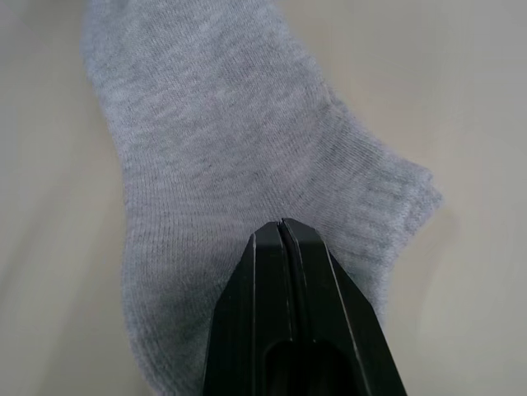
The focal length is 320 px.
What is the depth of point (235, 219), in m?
0.097
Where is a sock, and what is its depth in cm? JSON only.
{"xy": [235, 139], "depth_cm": 10.5}
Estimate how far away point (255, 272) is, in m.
0.066
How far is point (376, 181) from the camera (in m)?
0.089
